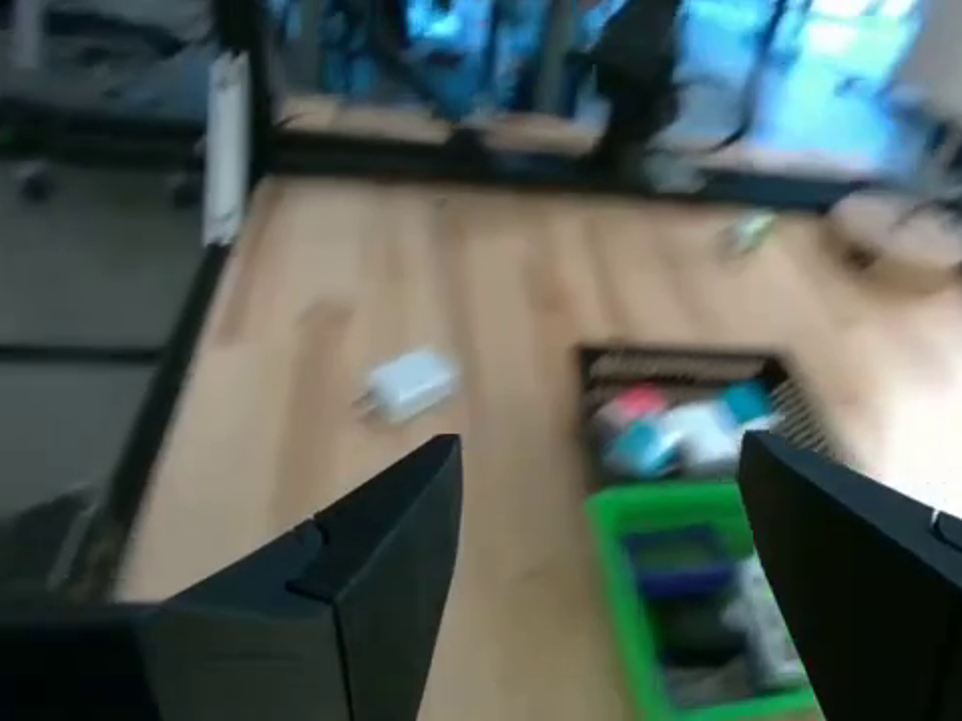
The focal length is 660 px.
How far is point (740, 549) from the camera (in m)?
0.375
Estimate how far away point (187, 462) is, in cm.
36.9
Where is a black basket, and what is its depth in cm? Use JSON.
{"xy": [691, 372], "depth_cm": 44.4}
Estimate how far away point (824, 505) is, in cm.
8.1
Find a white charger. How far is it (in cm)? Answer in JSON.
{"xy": [414, 380], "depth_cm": 41.7}
